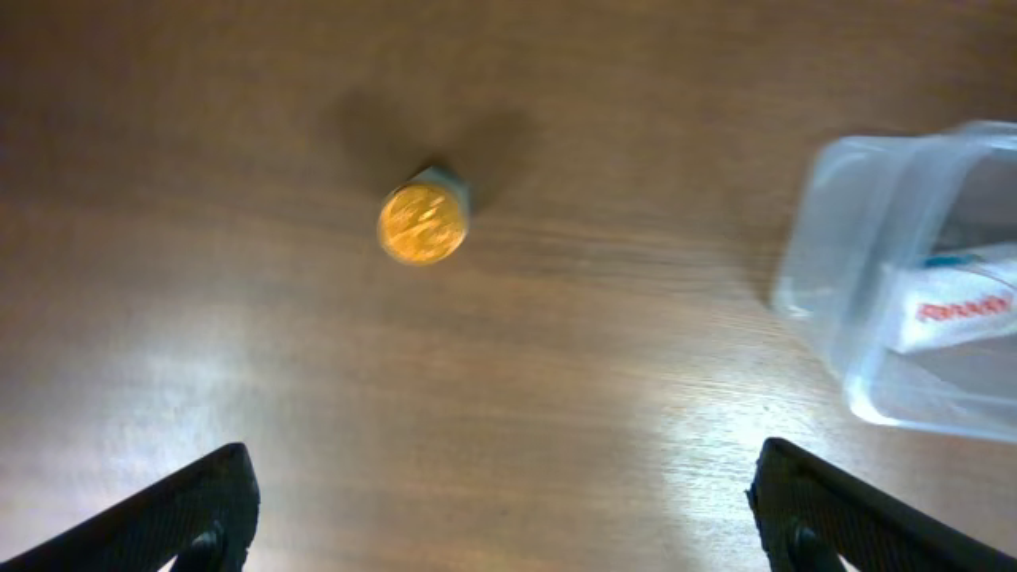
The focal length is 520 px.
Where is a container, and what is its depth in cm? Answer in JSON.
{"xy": [909, 199], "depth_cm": 20.5}
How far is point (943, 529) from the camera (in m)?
0.062
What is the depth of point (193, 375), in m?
0.326
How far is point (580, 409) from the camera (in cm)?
34.2
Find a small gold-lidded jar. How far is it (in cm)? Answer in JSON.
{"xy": [425, 212], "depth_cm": 24.3}
